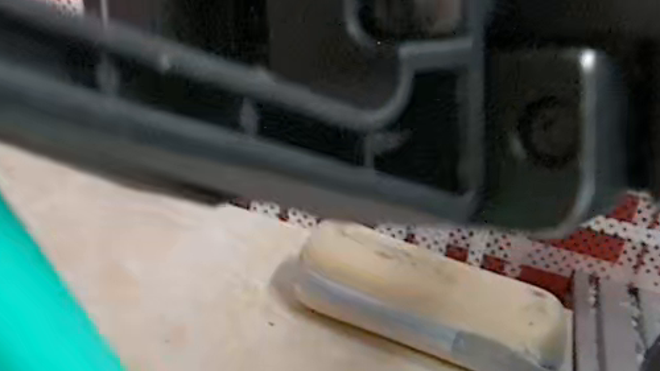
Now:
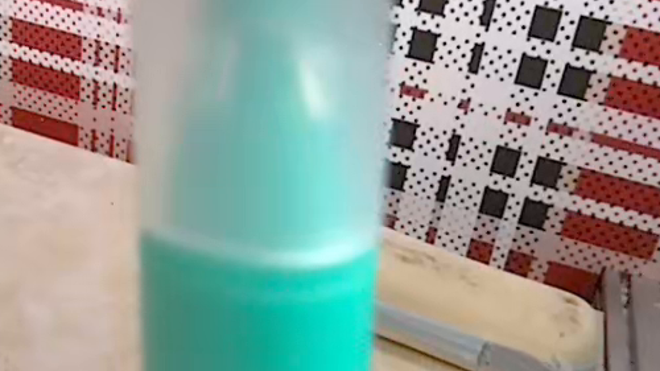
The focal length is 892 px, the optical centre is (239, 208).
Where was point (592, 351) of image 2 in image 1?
[559, 341]
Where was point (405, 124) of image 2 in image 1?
hidden
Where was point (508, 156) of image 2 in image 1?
hidden
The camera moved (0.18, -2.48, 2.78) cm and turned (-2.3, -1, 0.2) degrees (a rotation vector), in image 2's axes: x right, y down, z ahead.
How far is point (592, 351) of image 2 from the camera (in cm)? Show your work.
In image 1: (559, 341)
Lens distortion: small, but non-square pixels can throw off triangulation
Estimated depth ~ 51.7 cm
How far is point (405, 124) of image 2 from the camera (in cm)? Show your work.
In image 1: hidden, so can't triangulate
Estimated depth ~ 68.7 cm
